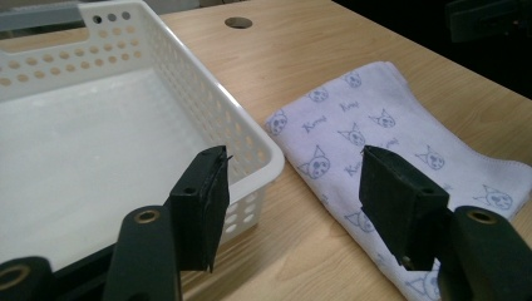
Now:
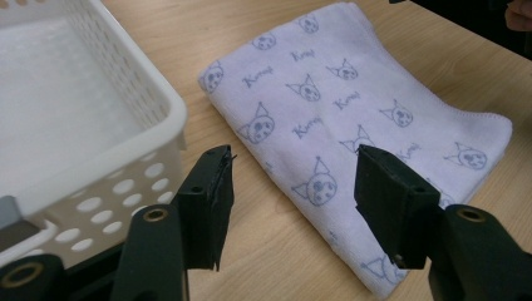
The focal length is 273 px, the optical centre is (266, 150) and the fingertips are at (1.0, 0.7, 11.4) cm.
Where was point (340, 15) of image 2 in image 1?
[379, 72]
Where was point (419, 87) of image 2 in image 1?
[449, 134]
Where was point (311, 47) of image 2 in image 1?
[356, 99]
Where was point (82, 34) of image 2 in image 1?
[167, 81]
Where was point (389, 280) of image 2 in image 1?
[430, 297]
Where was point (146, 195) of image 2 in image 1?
[238, 225]
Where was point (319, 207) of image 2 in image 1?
[368, 233]
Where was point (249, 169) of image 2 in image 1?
[306, 200]
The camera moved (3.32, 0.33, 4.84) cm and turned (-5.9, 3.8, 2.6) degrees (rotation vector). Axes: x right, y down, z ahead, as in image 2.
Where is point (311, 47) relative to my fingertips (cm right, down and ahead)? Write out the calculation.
Match in image 1: (356, 99)
Lens distortion: small
With the camera's turn undone = (356, 99) rotated by (5.9, -3.8, -2.6) degrees = (335, 67)
Disparity in x = 335 - 311 = 24 px
Pixels from centre = 335 - 266 = 69 px
Depth = (focal length × move right - pixels from centre × move ahead) / disparity = (273 × 3.32 - 69 × 4.84) / 24 = (906.36 - 333.96) / 24 = 572.4 / 24 = 23.8 cm
Right of the camera = (x - centre x) × depth / focal length = (311 - 266) × 23.8 / 273 = 3.9 cm
Down from the camera = (y - centre y) × depth / focal length = (47 - 150) × 23.8 / 273 = -9.0 cm
From the fingertips = (right, down, depth) - fingertips = (3.9, -9.0, 23.8) - (1.0, 0.7, 11.4) = (2.9, -9.7, 12.4) cm
Between the fingers? no
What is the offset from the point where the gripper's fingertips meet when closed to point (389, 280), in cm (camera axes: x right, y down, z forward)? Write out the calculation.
Match in image 1: (430, 297)
Lens distortion: small
With the camera's turn undone = (430, 297) rotated by (5.9, -3.8, -2.6) degrees = (405, 252)
Disparity in y = 252 - 280 = -28 px
Pixels from centre = 252 - 150 = 102 px
Depth = (focal length × move down - pixels from centre × move ahead) / disparity = (273 × 0.33 - 102 × 4.84) / (-28) = (90.09 - 493.68) / (-28) = -403.59 / (-28) = 14.4 cm
Right of the camera = (x - centre x) × depth / focal length = (389 - 266) × 14.4 / 273 = 6.5 cm
Down from the camera = (y - centre y) × depth / focal length = (280 - 150) × 14.4 / 273 = 6.9 cm
From the fingertips = (right, down, depth) - fingertips = (6.5, 6.9, 14.4) - (1.0, 0.7, 11.4) = (5.5, 6.2, 3.0) cm
Between the fingers? no
